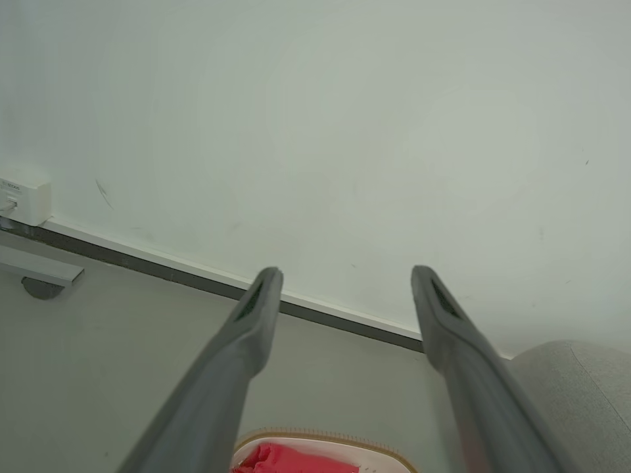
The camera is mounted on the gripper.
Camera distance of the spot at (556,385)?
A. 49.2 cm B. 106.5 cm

A

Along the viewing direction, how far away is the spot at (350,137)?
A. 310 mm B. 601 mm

B

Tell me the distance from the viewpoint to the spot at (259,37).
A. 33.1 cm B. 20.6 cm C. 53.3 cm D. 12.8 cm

C

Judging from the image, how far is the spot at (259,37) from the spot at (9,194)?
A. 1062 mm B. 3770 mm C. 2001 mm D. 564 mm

D

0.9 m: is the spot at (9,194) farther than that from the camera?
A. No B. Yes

A

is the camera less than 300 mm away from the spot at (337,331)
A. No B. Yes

A

